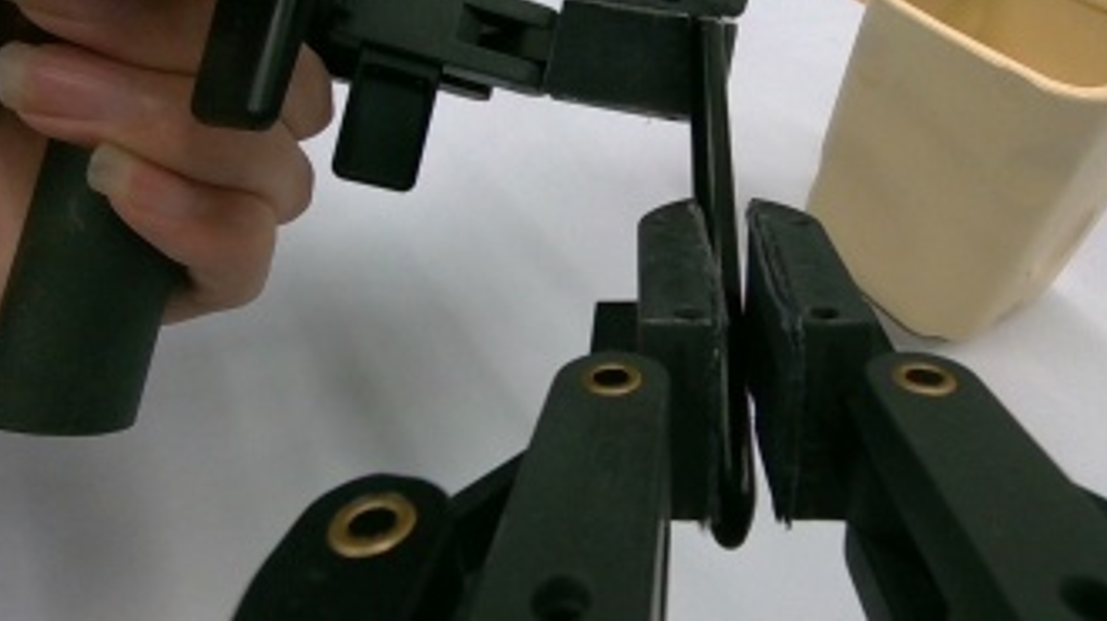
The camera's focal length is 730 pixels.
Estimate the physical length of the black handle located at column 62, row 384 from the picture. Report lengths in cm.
4.4cm
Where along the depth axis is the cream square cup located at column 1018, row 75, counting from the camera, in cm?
19.2cm
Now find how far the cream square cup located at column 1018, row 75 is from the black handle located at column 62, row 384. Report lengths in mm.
226mm
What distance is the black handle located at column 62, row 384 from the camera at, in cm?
13.7cm
